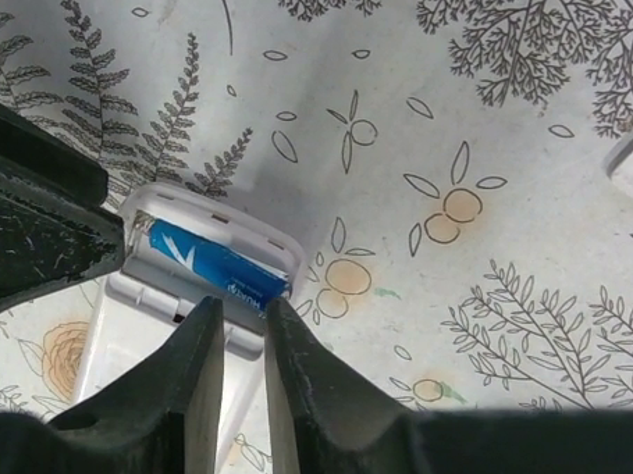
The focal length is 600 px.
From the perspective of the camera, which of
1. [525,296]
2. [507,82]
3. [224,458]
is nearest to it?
[507,82]

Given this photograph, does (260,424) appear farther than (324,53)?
Yes

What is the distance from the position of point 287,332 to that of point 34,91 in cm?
10.9

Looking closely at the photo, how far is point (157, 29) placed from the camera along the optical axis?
6.00 inches

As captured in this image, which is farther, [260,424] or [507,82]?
[260,424]

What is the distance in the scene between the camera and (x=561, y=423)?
0.035 metres

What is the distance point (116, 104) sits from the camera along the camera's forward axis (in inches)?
6.39

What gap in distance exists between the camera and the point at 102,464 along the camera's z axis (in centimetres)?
4.2

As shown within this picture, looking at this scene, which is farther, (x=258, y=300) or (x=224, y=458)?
(x=224, y=458)

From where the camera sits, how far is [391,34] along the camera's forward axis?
0.145m

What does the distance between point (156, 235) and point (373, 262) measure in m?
0.060

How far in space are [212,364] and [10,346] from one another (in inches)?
4.99

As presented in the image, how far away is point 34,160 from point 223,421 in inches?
3.70

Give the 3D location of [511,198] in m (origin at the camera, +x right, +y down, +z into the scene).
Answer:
(0.048, -0.010, 0.156)

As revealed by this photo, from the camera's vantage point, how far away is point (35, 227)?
12.9 centimetres

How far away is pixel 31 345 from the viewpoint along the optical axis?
20.3 cm

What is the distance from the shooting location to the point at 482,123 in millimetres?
150

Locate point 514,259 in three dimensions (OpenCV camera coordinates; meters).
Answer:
(0.051, 0.006, 0.163)

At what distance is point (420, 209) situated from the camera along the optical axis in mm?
161

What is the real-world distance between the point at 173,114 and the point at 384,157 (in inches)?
2.28

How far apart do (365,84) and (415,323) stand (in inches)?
2.70

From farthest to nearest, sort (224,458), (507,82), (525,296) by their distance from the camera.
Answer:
(224,458)
(525,296)
(507,82)

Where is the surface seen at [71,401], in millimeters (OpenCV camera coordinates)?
(-80, 54, 189)
